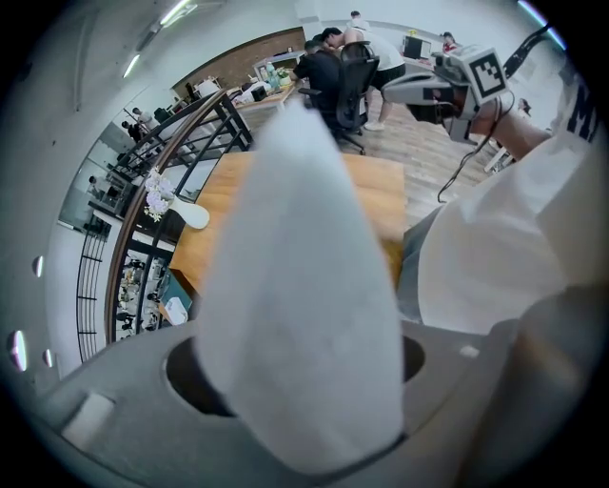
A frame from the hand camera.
Estimate the camera's range to the spot at <248, 126>. (in cm)
216 centimetres
Q: distance between the spot at <360, 147> and the spot at <415, 199>? (in cm)
84 centimetres
Give the depth of the spot at <415, 199> relative to the camera. (in cm)
122 centimetres
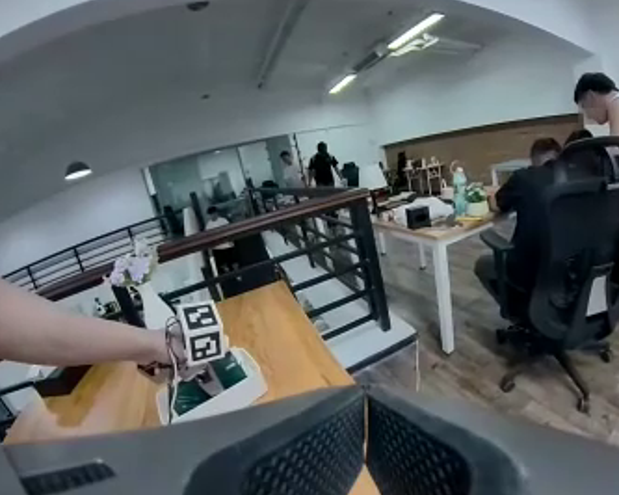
Estimate the camera's range to the container at <235, 387>. (in cm)
53 centimetres
Q: distance between the spot at <131, 302> and the container at <235, 387>? (in cm)
102 centimetres
Give the depth of the spot at <432, 32> relative to the camera. (in cm)
368 centimetres
